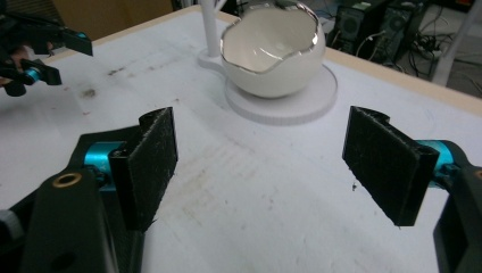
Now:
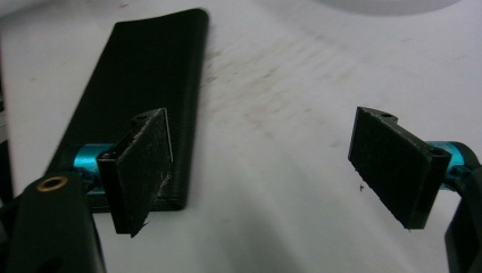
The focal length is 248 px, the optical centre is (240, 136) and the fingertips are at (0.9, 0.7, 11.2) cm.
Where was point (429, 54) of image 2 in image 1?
[304, 155]
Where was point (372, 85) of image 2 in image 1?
[269, 180]
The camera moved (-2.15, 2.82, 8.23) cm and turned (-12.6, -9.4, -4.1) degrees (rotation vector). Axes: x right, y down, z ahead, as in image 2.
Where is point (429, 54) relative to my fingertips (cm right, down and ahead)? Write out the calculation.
Same point in image 1: (304, 155)
Lens distortion: small
With the camera's turn undone = (304, 155) rotated by (12.6, 9.4, 4.1) degrees = (351, 106)
Parallax in x = 351 - 429 = -78 px
Pixels from centre = 351 - 240 = 111 px
Depth = (focal length · move right - pixels from centre · move ahead) / parallax = (248 · (-2.15) - 111 · 8.23) / (-78) = (-533.2 - 913.53) / (-78) = -1446.73 / (-78) = 18.5 cm
Right of the camera = (x - centre x) · depth / focal length = (429 - 240) · 18.5 / 248 = 14.1 cm
Down from the camera = (y - centre y) · depth / focal length = (54 - 136) · 18.5 / 248 = -6.1 cm
Offset = (right, down, depth) - fingertips = (14.1, -6.1, 18.5) - (0.9, 0.7, 11.2) = (13.2, -6.8, 7.3) cm
Would the fingertips close on that exact spot? no
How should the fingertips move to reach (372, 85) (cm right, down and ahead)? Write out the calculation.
Same point in image 1: (269, 180)
Lens distortion: small
With the camera's turn undone = (269, 180) rotated by (12.6, 9.4, 4.1) degrees = (309, 129)
Parallax in x = 309 - 372 = -63 px
Pixels from centre = 309 - 240 = 69 px
Depth = (focal length · move right - pixels from centre · move ahead) / parallax = (248 · (-2.15) - 69 · 8.23) / (-63) = (-533.2 - 567.87) / (-63) = -1101.07 / (-63) = 17.5 cm
Right of the camera = (x - centre x) · depth / focal length = (372 - 240) · 17.5 / 248 = 9.3 cm
Down from the camera = (y - centre y) · depth / focal length = (85 - 136) · 17.5 / 248 = -3.6 cm
Offset = (right, down, depth) - fingertips = (9.3, -3.6, 17.5) - (0.9, 0.7, 11.2) = (8.4, -4.3, 6.3) cm
Would the fingertips close on that exact spot? no
